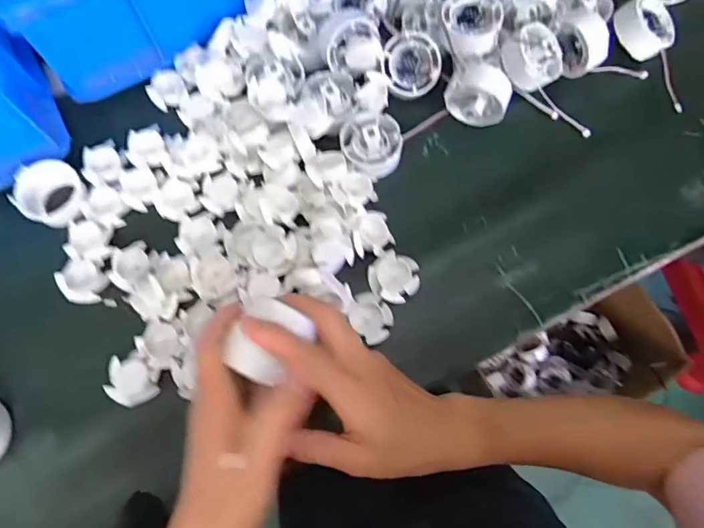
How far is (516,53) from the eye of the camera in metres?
0.45

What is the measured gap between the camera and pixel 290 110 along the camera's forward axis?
41.5cm

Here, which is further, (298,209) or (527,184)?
(527,184)

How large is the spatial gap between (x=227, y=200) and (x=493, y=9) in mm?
289

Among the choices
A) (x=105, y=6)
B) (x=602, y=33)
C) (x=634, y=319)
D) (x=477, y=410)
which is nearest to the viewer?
(x=477, y=410)

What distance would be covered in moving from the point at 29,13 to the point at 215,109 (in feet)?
0.50

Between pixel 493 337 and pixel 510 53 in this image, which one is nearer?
pixel 493 337

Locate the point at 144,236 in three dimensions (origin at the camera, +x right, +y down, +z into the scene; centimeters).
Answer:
(-18.2, -2.4, 43.0)

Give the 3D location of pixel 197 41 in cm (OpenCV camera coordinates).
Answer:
(-14.9, -21.5, 47.4)

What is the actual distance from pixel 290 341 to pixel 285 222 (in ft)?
0.48

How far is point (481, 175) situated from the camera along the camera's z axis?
0.52 m

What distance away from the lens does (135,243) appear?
42.0 centimetres

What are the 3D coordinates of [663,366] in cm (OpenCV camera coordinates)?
(59.2, 19.5, 93.3)

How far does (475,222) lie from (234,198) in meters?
0.21

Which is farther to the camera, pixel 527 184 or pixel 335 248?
pixel 527 184

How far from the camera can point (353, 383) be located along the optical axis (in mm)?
292

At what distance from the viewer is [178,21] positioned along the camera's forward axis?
1.469 ft

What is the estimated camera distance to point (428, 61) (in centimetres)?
44.5

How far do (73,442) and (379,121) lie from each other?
368 millimetres

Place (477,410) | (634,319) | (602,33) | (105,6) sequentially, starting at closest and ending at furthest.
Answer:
(477,410) < (105,6) < (602,33) < (634,319)

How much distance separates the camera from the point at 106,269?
420 millimetres

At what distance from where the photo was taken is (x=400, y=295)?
405 millimetres

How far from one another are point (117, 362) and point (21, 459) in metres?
0.10
